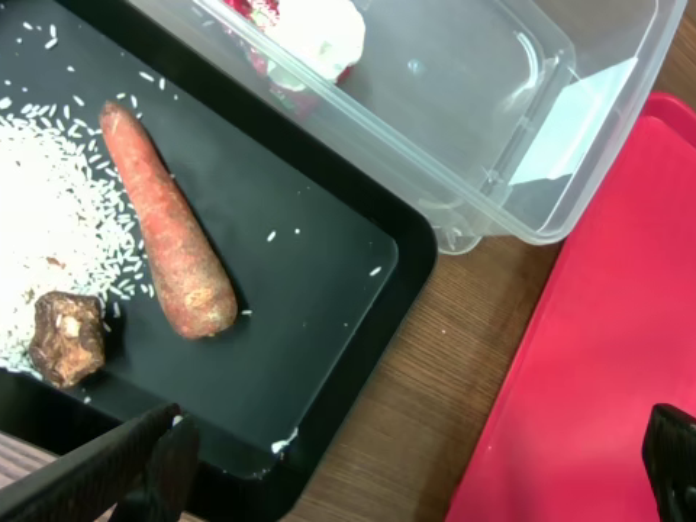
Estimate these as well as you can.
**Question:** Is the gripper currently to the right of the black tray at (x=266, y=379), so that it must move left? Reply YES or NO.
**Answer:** YES.

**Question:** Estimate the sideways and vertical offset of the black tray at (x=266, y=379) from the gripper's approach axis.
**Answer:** Left 0.088 m; down 0.108 m.

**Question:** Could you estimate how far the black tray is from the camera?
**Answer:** 0.271 m.

